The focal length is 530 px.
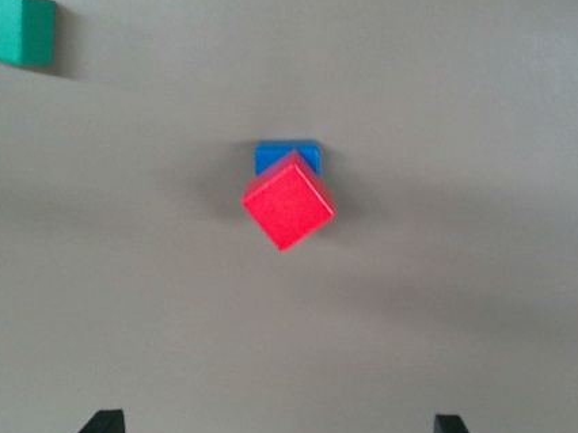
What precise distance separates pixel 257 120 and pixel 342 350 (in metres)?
0.234

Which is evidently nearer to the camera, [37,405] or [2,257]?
[2,257]

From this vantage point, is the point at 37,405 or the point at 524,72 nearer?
the point at 524,72

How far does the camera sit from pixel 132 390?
0.525 metres

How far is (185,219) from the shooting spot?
473 millimetres

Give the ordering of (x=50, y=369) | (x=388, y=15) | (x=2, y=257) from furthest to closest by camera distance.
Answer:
1. (x=50, y=369)
2. (x=2, y=257)
3. (x=388, y=15)

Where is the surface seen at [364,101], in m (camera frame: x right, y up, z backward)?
(0.063, 0.096, -0.440)

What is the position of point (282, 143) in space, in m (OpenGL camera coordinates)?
(-0.004, 0.061, -0.442)

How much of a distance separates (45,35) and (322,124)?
225 millimetres

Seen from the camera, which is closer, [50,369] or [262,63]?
[262,63]

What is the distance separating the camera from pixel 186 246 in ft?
1.577

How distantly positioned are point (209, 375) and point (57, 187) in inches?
8.84

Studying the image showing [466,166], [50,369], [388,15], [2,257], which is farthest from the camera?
[50,369]

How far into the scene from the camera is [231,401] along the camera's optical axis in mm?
526

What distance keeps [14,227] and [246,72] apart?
249 mm

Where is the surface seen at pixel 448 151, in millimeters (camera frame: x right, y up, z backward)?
(139, 56, -450)

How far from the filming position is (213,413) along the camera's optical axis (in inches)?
20.88

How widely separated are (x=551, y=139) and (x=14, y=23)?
16.93 inches

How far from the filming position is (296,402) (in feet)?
1.722

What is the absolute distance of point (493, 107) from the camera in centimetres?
43.9

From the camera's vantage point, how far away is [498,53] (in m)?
0.427

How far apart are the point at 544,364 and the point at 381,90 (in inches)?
12.56

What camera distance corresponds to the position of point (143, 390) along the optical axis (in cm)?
52.5
